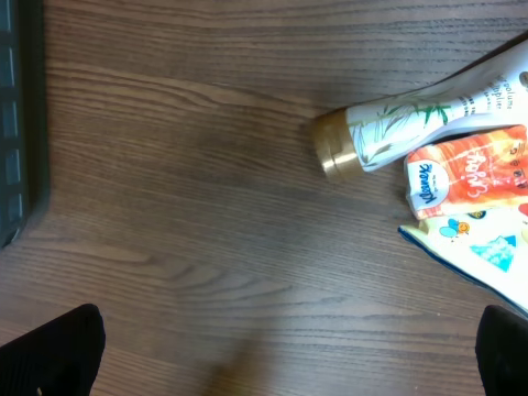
Q1. Which side of the frame must the white Pantene tube be shifted toward so it is in line with the gripper?
A1. left

Q2. Toward the white Pantene tube in the image: is the packet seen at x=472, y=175 moved up or down?
A2. up

Q3. Need to move the gripper toward the packet — which way sideways should it go?
A3. right

